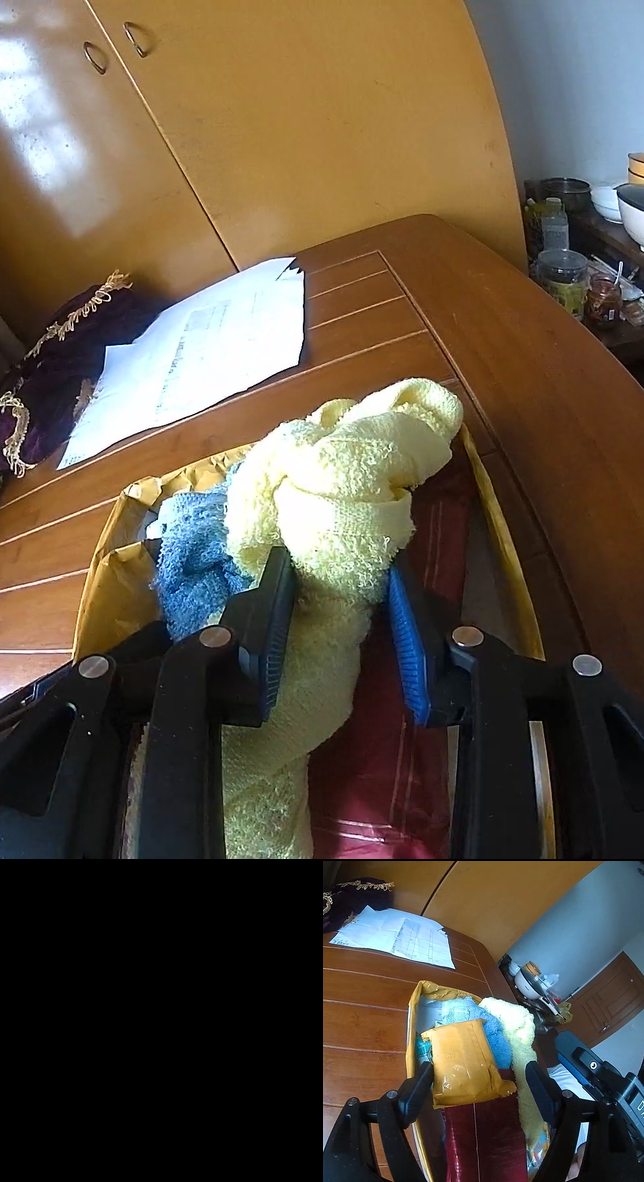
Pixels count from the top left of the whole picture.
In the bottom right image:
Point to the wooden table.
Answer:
[346, 1014]

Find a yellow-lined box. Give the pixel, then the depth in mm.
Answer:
[411, 1019], 138 mm

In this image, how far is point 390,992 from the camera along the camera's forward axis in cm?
19.5

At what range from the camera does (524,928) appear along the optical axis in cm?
58.8

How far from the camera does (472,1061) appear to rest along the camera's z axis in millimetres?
116

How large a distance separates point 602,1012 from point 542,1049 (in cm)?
128.4

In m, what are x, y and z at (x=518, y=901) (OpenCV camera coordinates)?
(0.140, -0.476, 0.453)

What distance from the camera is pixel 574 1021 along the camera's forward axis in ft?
7.723

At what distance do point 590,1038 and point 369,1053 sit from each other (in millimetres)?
2784

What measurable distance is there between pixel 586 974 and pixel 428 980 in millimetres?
2548

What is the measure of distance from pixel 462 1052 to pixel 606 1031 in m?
2.715

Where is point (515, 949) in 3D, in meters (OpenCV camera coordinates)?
(0.310, -0.694, 1.343)

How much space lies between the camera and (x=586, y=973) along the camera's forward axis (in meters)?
1.929

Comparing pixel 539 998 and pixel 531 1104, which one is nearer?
pixel 531 1104

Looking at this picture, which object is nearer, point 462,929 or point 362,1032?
point 362,1032

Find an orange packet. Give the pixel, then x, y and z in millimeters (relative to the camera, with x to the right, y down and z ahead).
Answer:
[464, 1063], at (-14, 32, 113)

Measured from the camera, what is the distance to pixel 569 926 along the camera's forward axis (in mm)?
1178

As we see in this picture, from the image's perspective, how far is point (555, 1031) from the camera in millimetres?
2590

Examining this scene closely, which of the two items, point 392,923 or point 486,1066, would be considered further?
point 392,923

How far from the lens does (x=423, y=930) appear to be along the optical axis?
1.178ft
